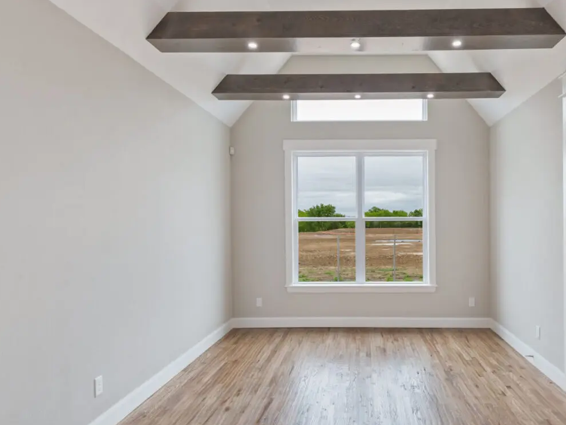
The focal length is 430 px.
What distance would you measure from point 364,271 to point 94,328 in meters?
3.42

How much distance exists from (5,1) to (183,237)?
2.35m

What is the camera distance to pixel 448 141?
5204 millimetres

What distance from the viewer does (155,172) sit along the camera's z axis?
371 cm

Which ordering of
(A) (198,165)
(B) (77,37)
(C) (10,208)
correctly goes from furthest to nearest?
(A) (198,165) > (B) (77,37) > (C) (10,208)

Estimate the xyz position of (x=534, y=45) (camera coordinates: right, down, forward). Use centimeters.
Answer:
(182, -121, 292)

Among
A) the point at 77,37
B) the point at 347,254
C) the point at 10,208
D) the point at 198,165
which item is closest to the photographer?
the point at 10,208

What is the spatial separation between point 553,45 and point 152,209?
3.33 m

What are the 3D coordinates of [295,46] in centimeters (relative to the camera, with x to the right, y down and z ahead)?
(11, -123, 324)

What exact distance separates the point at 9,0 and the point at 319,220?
3.91 m

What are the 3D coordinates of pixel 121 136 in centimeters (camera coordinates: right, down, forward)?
(-111, -53, 324)

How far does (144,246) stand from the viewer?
3.52 m

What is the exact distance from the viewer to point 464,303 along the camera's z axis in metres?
5.16

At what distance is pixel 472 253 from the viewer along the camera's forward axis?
515 centimetres

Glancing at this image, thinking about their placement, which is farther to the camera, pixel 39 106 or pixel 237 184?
pixel 237 184

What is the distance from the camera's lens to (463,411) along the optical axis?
114 inches

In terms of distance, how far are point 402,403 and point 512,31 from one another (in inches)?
109

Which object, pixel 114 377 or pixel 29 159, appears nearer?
pixel 29 159

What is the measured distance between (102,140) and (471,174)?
4135mm

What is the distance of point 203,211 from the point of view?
4.75 meters

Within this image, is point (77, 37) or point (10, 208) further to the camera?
point (77, 37)

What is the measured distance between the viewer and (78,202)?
277 cm

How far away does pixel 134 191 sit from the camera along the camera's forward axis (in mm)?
3403
